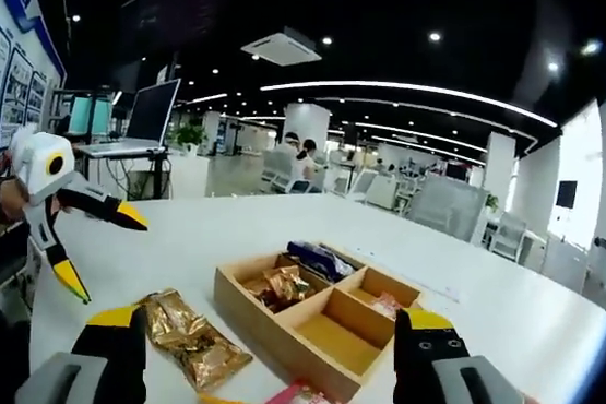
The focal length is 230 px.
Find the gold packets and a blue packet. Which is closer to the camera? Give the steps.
Gold packets: pixel (186, 337), depth ~ 18.5 cm
Blue packet: pixel (319, 259), depth ~ 29.9 cm
Compare the depths: 18.5 < 29.9
Answer: gold packets
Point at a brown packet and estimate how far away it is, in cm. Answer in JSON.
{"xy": [284, 285], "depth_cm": 25.9}
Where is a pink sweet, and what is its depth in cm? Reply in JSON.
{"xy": [388, 305], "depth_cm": 25.1}
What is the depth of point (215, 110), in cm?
520.4
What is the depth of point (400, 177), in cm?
455.4
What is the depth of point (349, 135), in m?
3.601
